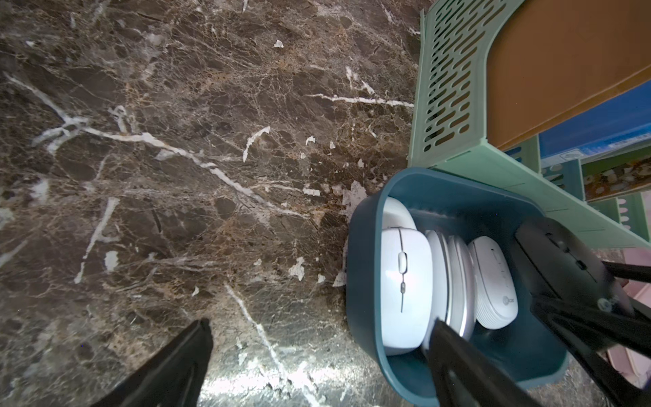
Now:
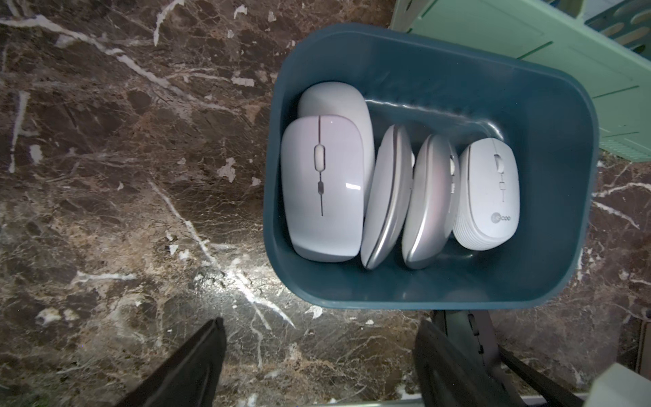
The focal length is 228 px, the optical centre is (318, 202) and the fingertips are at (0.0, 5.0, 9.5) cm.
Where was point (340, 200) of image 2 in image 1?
[416, 297]
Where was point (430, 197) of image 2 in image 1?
[465, 287]
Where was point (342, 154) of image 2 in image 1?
[418, 259]
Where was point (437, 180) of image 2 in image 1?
[466, 273]
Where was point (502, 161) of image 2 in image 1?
[497, 254]
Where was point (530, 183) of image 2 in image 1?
[517, 271]
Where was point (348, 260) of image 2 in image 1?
[411, 351]
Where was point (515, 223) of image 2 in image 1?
[516, 303]
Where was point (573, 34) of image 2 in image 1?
[537, 181]
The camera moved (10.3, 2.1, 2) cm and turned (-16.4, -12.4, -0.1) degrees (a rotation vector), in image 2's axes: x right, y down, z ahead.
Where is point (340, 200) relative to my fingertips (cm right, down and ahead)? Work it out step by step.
In image 1: (416, 297)
Lens distortion: small
Corrected for the turn = (416, 297) rotated by (16.4, 12.4, 0.1) degrees = (471, 234)
Parallax in x = 471 - 340 = 131 px
Pixels from centre = 471 - 318 = 153 px
Depth = (focal length × move right - pixels from centre × move ahead) / parallax = (228 × 10.3 - 153 × 2) / 131 = (2348.4 - 306) / 131 = 2042.4 / 131 = 15.6 cm
Right of the camera = (x - centre x) × depth / focal length = (340 - 318) × 15.6 / 228 = 1.5 cm
Down from the camera = (y - centre y) × depth / focal length = (200 - 202) × 15.6 / 228 = -0.1 cm
From the fingertips = (right, down, depth) - fingertips = (1.5, -0.1, 15.6) - (0.0, 5.0, 9.5) = (1.5, -5.1, 6.1) cm
Between the fingers? no
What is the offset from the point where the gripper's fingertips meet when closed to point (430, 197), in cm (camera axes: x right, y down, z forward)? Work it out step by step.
In image 1: (465, 287)
Lens distortion: small
Corrected for the turn = (465, 287) rotated by (16.4, 12.4, 0.1) degrees = (533, 227)
Parallax in x = 533 - 430 = 103 px
Pixels from centre = 533 - 318 = 215 px
Depth = (focal length × move right - pixels from centre × move ahead) / parallax = (228 × 10.3 - 215 × 2) / 103 = (2348.4 - 430) / 103 = 1918.4 / 103 = 18.6 cm
Right of the camera = (x - centre x) × depth / focal length = (430 - 318) × 18.6 / 228 = 9.1 cm
Down from the camera = (y - centre y) × depth / focal length = (197 - 202) × 18.6 / 228 = -0.4 cm
From the fingertips = (right, down, depth) - fingertips = (9.1, -0.4, 18.6) - (0.0, 5.0, 9.5) = (9.1, -5.4, 9.1) cm
Between the fingers? no
